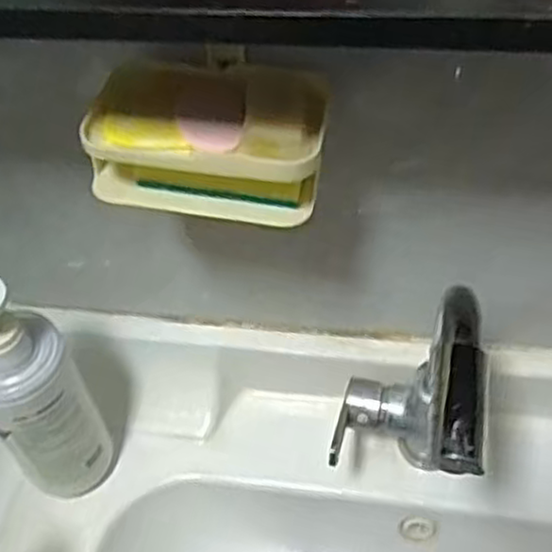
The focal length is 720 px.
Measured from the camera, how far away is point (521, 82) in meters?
0.448

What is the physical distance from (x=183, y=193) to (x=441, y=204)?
7.48 inches

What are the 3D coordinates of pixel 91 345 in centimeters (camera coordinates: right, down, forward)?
(-17.5, 6.6, 68.3)

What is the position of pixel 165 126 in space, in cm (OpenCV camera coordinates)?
(-6.3, -8.5, 40.8)

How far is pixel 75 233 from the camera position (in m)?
0.608

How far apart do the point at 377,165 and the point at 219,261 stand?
173 millimetres

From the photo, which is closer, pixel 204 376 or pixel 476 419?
pixel 476 419

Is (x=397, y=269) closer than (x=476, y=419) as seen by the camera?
No

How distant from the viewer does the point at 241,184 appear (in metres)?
0.414

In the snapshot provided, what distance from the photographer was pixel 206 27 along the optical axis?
0.299m

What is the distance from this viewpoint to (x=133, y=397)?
0.687 m

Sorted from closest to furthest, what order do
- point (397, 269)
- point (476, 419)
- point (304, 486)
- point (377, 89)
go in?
point (476, 419) < point (377, 89) < point (397, 269) < point (304, 486)

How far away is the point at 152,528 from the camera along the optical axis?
2.150 ft

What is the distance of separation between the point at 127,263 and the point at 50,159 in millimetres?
119

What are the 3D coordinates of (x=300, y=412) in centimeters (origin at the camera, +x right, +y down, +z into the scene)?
(2.2, 12.3, 65.9)

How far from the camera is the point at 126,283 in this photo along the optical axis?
64.7cm

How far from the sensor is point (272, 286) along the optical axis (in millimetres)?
626

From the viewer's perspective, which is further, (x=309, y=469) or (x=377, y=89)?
(x=309, y=469)

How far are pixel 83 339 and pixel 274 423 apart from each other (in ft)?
0.637

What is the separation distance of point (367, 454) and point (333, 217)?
0.762 feet

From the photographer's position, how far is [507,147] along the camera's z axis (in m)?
0.471

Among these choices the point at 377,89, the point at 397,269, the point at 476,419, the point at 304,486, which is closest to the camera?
the point at 476,419

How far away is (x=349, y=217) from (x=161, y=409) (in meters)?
0.272
